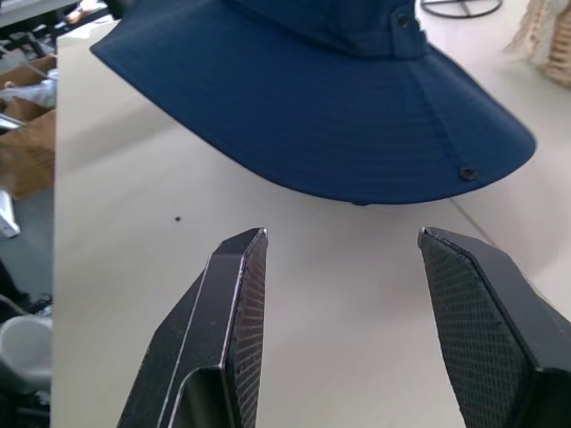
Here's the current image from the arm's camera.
> Need to know the nearer one: the spot at pixel (61, 45) or the spot at pixel (1, 396).
Should be the spot at pixel (1, 396).
> the depth at the spot at pixel (59, 394)? Roughly is fine.
That's 30 centimeters.
> Compare the depth of the spot at pixel (426, 83) and the spot at pixel (533, 331); which is closer to the camera?
the spot at pixel (533, 331)
